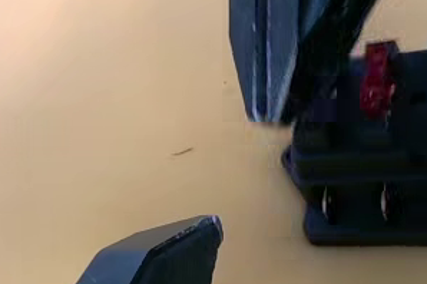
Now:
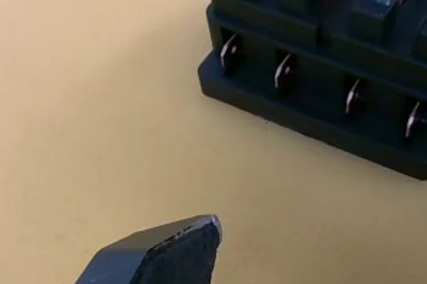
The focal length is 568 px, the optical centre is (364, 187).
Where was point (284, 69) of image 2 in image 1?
[387, 199]
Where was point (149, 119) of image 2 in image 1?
out of view
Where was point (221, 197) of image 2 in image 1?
out of view
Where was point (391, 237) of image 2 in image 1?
out of view
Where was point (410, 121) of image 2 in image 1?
out of view
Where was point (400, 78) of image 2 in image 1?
out of view
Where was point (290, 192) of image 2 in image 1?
out of view
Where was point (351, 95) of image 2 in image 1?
out of view
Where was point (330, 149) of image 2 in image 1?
out of view
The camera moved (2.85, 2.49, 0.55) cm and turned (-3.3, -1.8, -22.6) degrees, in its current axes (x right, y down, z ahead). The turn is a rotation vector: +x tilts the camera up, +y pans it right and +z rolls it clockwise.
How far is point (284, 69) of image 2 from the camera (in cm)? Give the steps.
Match in image 1: (387, 199)
Lens distortion: small
Without the rotation = (387, 199) rotated by (3.3, 1.8, 22.6) degrees = (404, 179)
Parallax in x = 404 − 284 = 120 px
Pixels from centre = 404 − 364 = 40 px
Depth = (focal length × move right − pixels from centre × move ahead) ÷ parallax = (568 × 2.85 − 40 × 0.55) ÷ 120 = (1618.8 − 22) ÷ 120 = 1596.8 ÷ 120 = 13.3 cm
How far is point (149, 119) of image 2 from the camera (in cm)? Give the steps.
Match in image 1: out of view, so can't triangulate
Depth ≈ 14.4 cm
